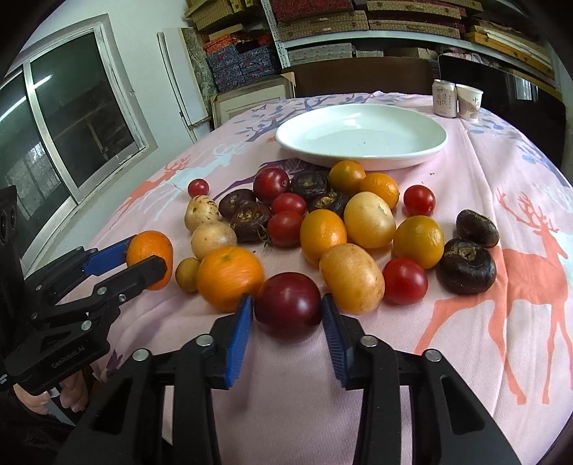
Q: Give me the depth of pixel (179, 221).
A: 0.258 m.
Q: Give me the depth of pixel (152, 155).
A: 1.115 m.
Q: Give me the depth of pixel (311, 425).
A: 0.082 m.
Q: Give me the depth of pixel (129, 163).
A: 1.013 m.
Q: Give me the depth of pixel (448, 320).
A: 0.103 m.
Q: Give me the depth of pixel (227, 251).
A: 0.143 m.
